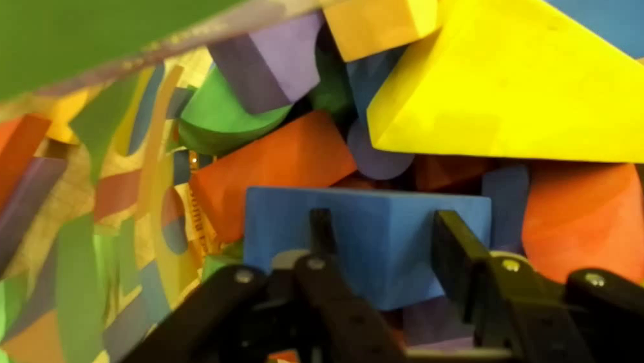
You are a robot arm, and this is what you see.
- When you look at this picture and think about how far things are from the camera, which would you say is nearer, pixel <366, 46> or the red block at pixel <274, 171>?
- pixel <366, 46>
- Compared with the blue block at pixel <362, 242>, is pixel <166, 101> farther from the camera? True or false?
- true
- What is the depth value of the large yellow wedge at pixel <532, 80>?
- about 0.178 m
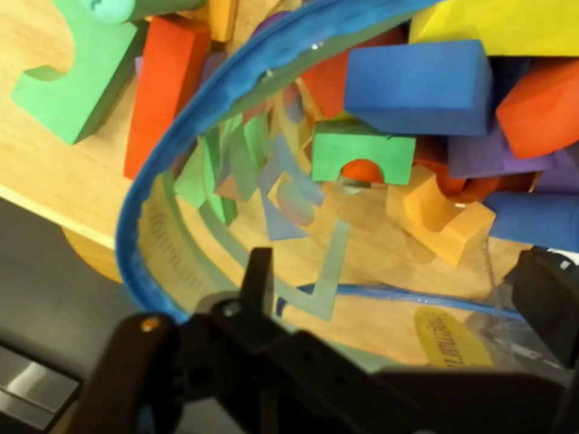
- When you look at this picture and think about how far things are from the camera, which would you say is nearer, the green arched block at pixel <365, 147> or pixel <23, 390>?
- the green arched block at pixel <365, 147>
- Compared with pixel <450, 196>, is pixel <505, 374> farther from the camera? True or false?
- false
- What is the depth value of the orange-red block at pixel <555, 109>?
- about 0.238 m
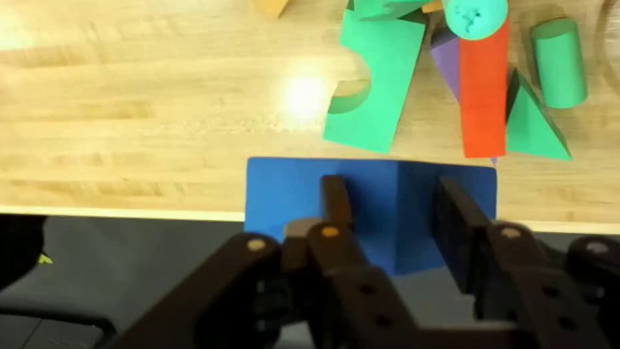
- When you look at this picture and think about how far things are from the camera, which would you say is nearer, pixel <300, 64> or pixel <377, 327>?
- pixel <377, 327>
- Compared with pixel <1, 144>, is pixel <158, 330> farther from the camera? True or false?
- false
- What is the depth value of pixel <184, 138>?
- about 0.624 m
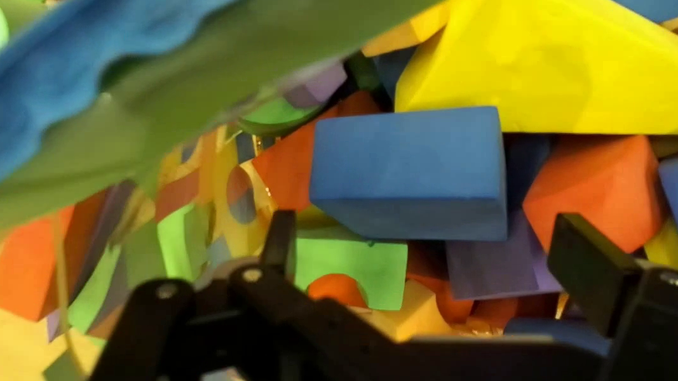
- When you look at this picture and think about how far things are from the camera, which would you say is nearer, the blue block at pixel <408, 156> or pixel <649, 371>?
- pixel <649, 371>
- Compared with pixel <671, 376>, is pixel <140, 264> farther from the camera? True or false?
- true
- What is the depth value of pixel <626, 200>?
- about 0.183 m
